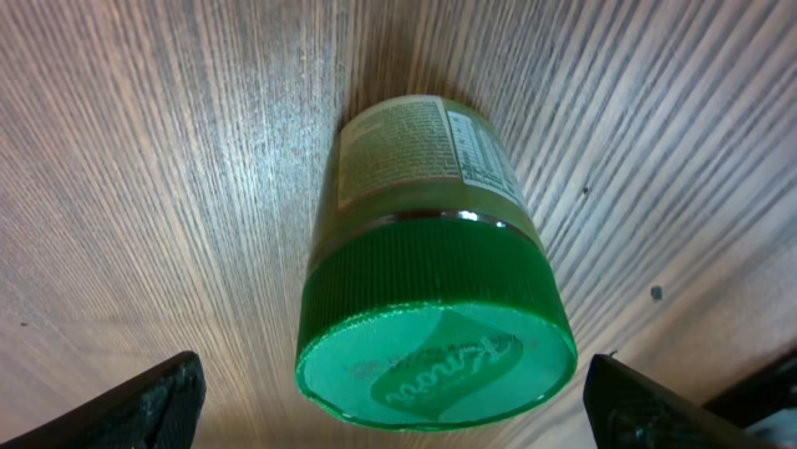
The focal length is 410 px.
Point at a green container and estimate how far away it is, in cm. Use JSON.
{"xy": [436, 348], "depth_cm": 8.4}
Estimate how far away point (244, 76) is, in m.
0.131
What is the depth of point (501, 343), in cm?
8.4
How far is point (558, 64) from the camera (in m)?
0.129
